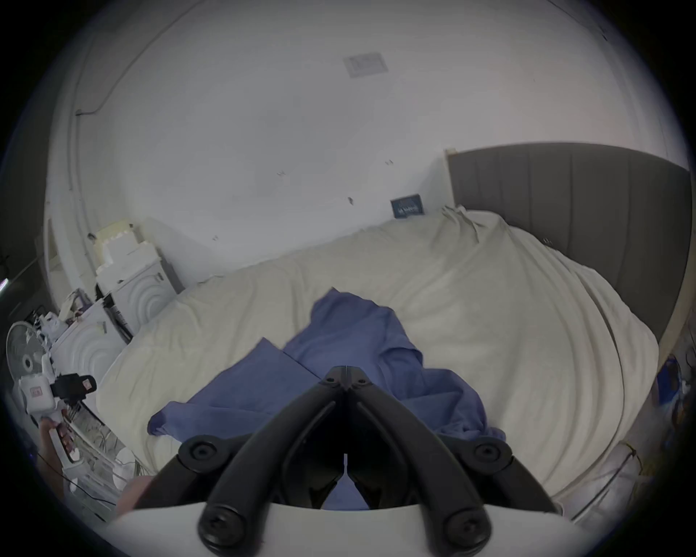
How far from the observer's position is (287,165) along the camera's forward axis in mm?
1042

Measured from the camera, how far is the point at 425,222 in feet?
2.844

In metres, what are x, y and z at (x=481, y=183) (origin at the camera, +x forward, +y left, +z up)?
(0.653, -0.533, 0.380)

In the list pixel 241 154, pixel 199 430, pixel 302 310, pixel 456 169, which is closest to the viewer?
pixel 199 430

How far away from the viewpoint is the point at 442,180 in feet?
3.423

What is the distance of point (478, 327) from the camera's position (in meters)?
0.314

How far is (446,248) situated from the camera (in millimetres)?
582

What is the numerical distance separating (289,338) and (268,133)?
1151 millimetres

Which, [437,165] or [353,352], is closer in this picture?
[353,352]

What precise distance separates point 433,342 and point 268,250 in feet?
3.935

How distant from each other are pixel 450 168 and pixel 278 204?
3.277 ft

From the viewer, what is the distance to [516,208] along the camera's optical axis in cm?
48.3

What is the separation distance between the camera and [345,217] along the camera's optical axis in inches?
46.31

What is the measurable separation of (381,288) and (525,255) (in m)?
0.396

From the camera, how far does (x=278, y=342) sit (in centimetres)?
45.0

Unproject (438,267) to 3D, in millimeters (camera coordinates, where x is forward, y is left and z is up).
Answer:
(507, -237, 29)

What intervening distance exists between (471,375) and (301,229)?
1.163 metres

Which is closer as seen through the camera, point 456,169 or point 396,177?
point 456,169

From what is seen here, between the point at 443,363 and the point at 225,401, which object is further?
the point at 225,401

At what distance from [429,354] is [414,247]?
43.8cm

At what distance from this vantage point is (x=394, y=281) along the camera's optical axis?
0.530 m

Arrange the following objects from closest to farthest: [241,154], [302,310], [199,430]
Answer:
[199,430] → [302,310] → [241,154]

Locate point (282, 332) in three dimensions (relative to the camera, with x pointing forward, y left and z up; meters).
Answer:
(0.482, 0.162, -0.133)
